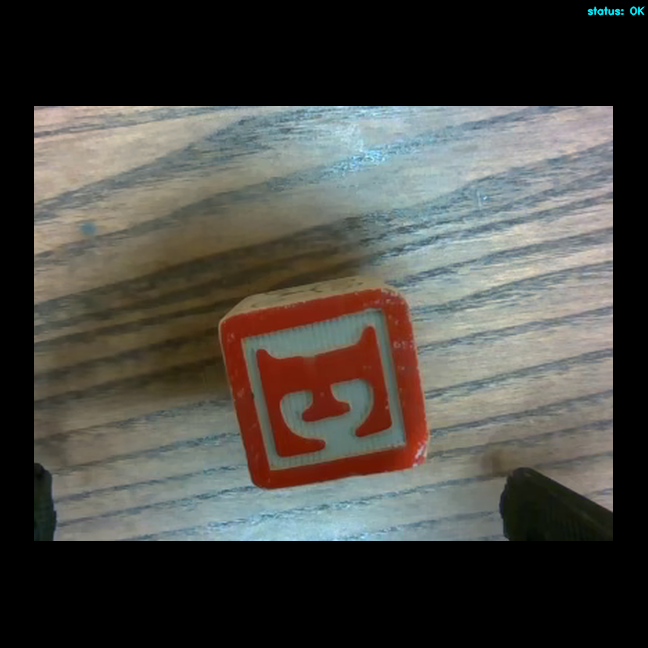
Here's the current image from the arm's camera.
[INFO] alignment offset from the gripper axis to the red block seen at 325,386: 0.01m to the right; 0.03m up
